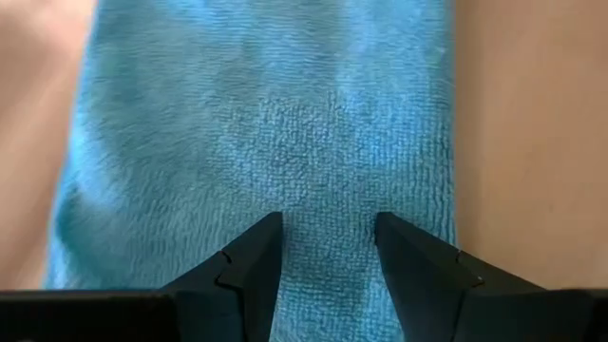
Move the end effector until it points at the cloth seen at <264, 105> — how far in each direction, sideways and vertical? Use a full sentence. Centering the claw on the cloth seen at <264, 105> means moving it 2.7 centimeters left and 3.8 centimeters up.
What's the forward offset of the cloth seen at <264, 105> from the fingertips along the tool axis? Use a full sentence. Counting only the direction the gripper points, the cloth seen at <264, 105> is ahead of the jaw tips by 3.1 centimeters.
